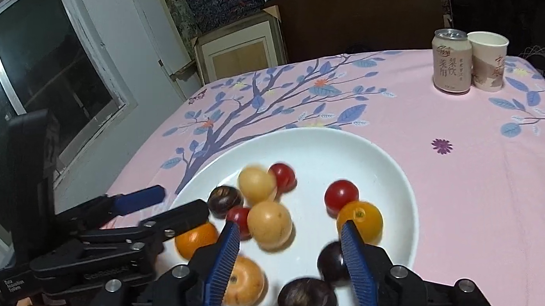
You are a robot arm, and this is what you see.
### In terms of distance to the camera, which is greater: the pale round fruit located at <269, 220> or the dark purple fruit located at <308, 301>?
The pale round fruit is further away.

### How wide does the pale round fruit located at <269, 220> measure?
About 39 mm across.

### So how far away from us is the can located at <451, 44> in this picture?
About 250 mm from the camera.

